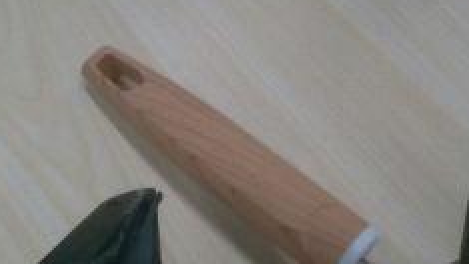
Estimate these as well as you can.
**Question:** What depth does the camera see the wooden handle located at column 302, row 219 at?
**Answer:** Looks like 124 mm.

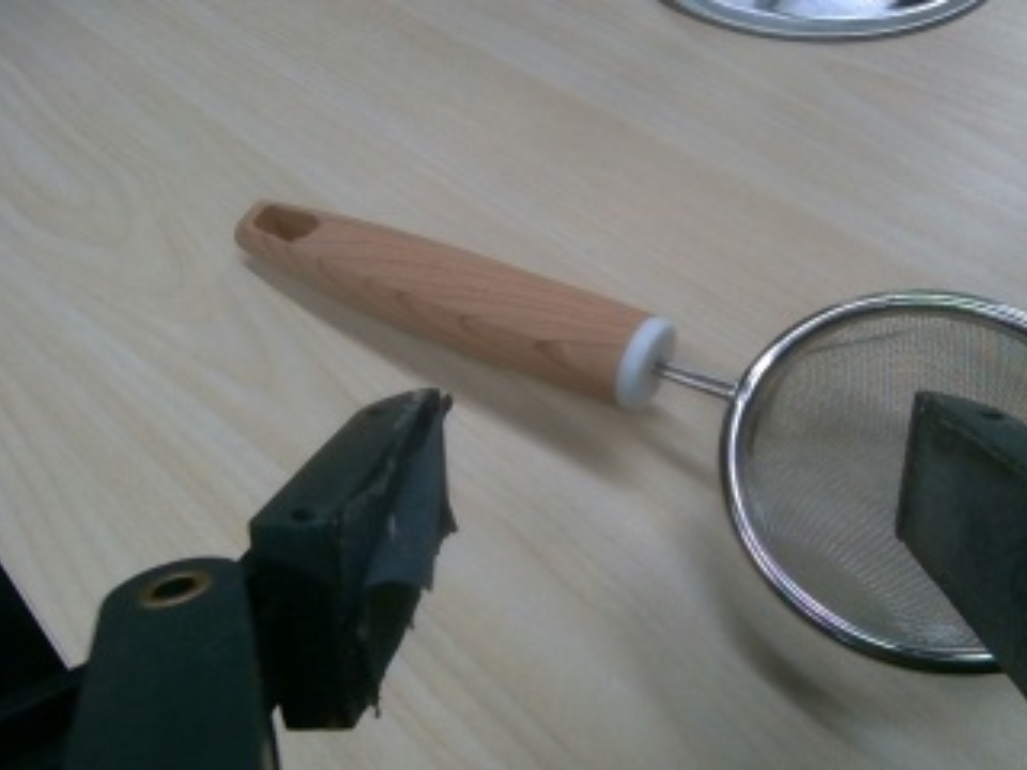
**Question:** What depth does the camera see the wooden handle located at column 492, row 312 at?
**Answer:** Looks like 146 mm.

